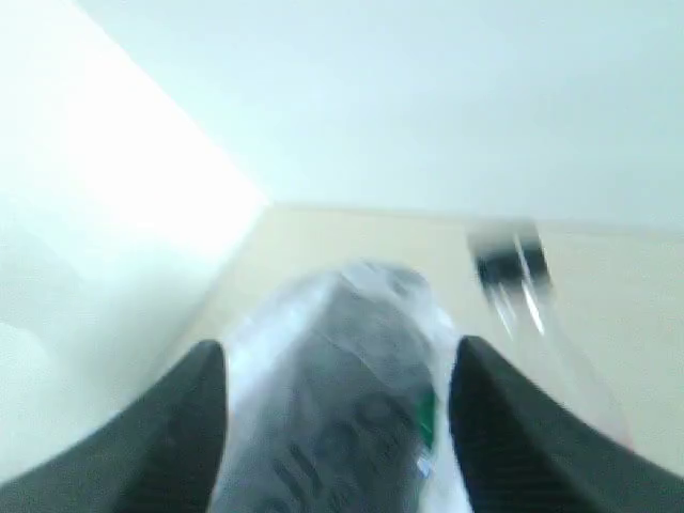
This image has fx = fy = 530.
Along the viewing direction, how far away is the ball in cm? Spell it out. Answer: not in the image
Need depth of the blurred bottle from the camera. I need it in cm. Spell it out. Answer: sixty centimetres
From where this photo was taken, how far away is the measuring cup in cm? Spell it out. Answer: measuring cup not found
